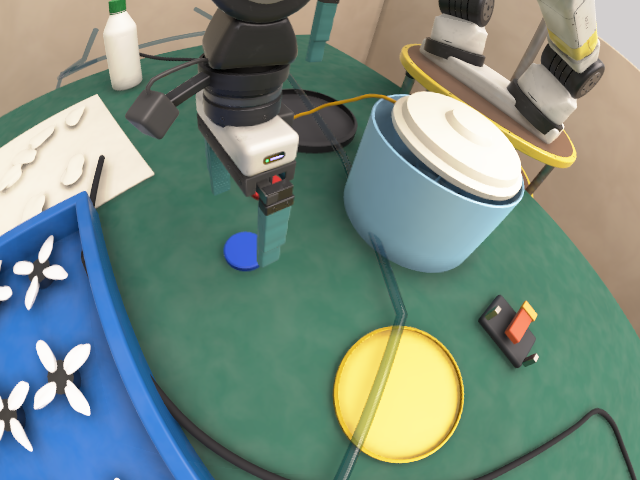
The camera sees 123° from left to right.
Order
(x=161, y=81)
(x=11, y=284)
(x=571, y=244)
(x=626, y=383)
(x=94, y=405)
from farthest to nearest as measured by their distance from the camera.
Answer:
(x=161, y=81)
(x=571, y=244)
(x=626, y=383)
(x=11, y=284)
(x=94, y=405)

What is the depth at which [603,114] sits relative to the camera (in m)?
1.017

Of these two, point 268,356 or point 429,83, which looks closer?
point 268,356

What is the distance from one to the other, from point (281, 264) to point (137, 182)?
290 millimetres

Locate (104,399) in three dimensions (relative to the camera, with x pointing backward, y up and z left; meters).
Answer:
(-0.244, -0.182, 0.246)

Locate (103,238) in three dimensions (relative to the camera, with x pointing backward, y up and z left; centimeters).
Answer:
(-36.0, 0.2, 31.9)

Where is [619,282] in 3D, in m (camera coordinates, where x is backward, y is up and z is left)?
(-1.228, -0.277, -1.949)

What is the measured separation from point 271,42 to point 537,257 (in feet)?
2.109

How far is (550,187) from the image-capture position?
149.5cm

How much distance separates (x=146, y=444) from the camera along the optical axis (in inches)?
9.08

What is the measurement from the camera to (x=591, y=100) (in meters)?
1.045

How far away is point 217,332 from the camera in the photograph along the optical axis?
33.4 cm

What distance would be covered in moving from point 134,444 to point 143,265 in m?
0.234

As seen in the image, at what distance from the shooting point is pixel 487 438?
30.1cm

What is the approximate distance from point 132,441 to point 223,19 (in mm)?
397

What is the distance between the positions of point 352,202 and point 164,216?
0.292 metres

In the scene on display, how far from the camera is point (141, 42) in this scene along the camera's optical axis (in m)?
1.134

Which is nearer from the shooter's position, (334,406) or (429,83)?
(334,406)

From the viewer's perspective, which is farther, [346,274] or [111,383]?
[346,274]

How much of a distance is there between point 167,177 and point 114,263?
0.179 metres

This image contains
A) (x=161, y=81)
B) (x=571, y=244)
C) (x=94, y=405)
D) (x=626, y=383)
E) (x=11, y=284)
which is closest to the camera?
(x=94, y=405)

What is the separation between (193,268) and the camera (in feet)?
1.232

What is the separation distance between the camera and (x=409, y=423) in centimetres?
30.5
